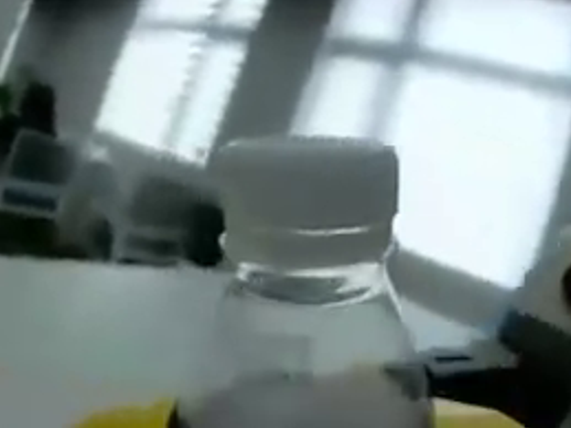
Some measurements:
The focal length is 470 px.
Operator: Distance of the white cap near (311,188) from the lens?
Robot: 7.0 centimetres
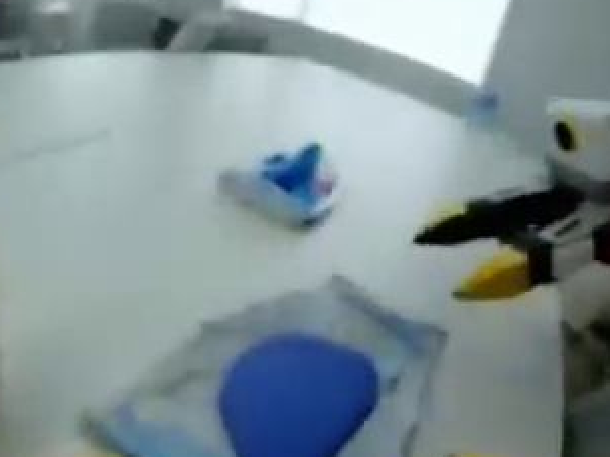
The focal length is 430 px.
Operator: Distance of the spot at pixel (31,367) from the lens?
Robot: 18.6 centimetres
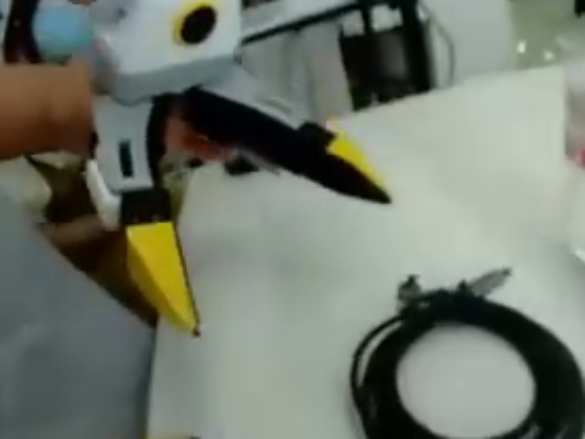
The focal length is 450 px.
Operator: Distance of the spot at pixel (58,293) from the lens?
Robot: 25.6 centimetres
